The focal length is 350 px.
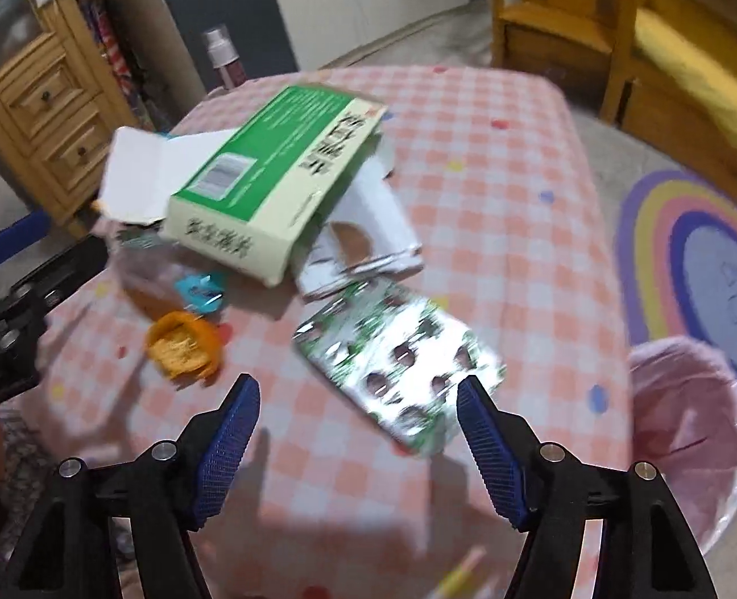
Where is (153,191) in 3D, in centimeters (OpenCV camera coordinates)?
(-14.5, -7.2, 19.7)

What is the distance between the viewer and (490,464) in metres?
0.08

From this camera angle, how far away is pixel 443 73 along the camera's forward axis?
12.37 inches

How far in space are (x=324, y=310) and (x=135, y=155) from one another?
17.6 cm

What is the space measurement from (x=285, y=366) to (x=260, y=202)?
0.08m

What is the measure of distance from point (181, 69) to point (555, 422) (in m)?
1.28

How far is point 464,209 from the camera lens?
0.21m

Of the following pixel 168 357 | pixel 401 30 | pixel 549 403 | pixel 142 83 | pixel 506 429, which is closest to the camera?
pixel 506 429

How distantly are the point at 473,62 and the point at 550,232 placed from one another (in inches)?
56.04

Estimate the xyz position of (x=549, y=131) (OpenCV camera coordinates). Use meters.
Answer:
(0.155, -0.141, 0.245)

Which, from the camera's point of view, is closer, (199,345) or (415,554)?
(415,554)

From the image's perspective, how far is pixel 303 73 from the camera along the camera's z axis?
360 millimetres

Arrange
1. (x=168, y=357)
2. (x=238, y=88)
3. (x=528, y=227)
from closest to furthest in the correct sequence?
(x=168, y=357)
(x=528, y=227)
(x=238, y=88)

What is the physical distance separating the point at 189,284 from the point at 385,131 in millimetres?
191

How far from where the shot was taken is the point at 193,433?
0.262 feet

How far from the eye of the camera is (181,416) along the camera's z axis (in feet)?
0.53

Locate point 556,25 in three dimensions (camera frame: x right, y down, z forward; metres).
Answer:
(0.661, -0.937, 0.799)

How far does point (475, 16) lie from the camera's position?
158.3 centimetres

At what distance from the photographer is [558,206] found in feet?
0.65

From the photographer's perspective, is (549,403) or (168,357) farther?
(168,357)

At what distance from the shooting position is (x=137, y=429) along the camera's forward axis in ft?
0.52

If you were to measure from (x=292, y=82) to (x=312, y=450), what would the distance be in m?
0.39

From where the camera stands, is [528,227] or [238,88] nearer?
[528,227]
